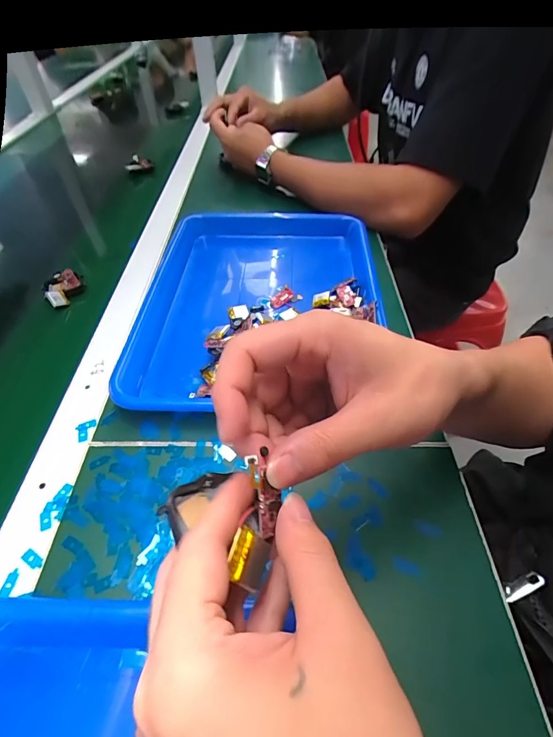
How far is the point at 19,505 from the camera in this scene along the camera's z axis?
283 mm

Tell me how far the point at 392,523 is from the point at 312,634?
0.574 ft

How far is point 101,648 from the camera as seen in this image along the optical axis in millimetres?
222

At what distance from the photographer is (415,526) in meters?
0.270

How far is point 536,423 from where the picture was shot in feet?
0.965

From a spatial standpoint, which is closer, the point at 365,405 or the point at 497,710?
the point at 365,405

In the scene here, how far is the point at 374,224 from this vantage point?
525 millimetres

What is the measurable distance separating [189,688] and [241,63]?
218.1 cm

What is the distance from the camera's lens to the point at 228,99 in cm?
67.7

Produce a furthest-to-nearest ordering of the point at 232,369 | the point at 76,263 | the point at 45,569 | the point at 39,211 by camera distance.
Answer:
the point at 76,263
the point at 39,211
the point at 45,569
the point at 232,369

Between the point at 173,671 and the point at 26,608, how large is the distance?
17.4cm

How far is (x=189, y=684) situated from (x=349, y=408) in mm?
115

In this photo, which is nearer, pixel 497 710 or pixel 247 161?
pixel 497 710

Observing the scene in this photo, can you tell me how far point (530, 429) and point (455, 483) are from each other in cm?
7.4

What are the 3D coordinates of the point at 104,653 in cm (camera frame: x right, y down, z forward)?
(-10.1, 16.7, 22.2)

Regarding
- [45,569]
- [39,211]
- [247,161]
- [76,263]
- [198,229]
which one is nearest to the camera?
[45,569]

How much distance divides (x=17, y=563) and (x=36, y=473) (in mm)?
68

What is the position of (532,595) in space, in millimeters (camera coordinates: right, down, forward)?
(195, 172, 289)

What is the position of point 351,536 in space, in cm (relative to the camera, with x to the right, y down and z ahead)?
(5.3, 11.9, 26.8)

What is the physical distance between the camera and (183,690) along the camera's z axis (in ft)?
0.316

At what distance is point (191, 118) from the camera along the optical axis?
940mm

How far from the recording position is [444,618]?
0.756ft
